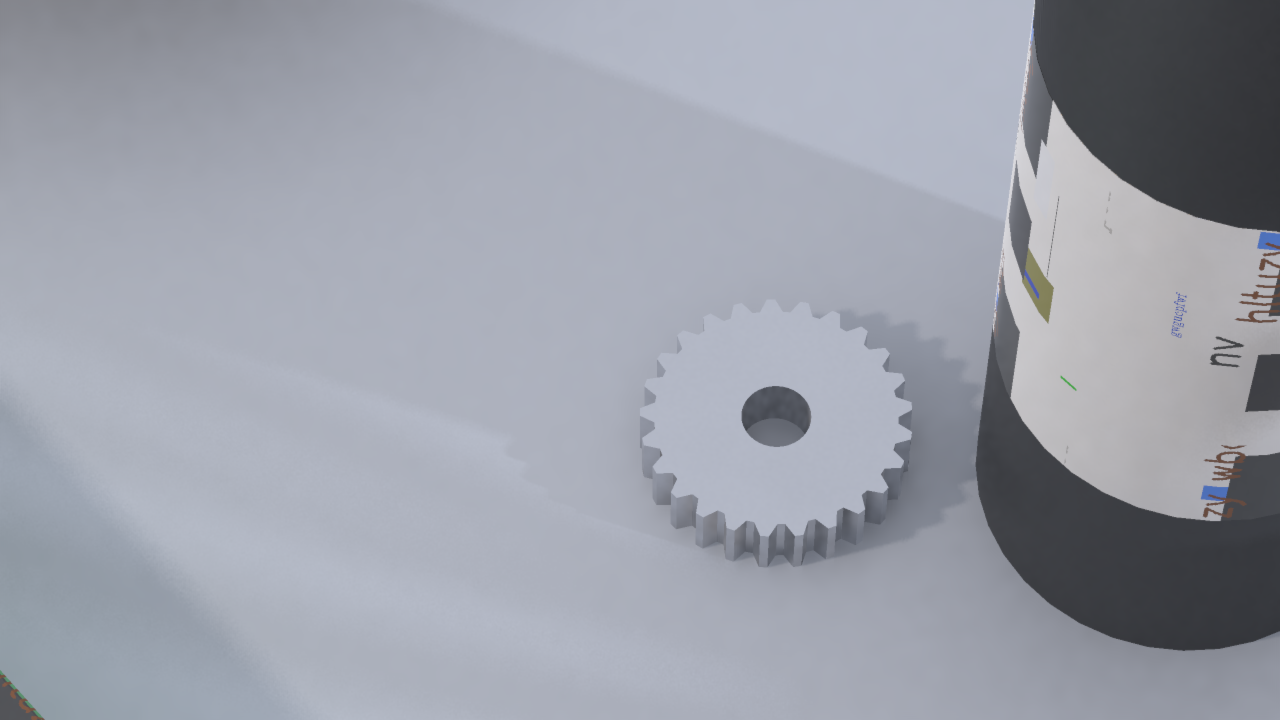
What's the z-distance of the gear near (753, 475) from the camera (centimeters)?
Roughly 65.5 centimetres.
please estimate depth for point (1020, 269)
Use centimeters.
60.1 centimetres from the camera.
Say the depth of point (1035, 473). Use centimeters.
Estimated at 63.1 centimetres.
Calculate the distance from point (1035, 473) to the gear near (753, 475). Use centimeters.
About 4.6 centimetres.
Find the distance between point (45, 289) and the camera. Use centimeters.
Estimated at 68.3 centimetres.
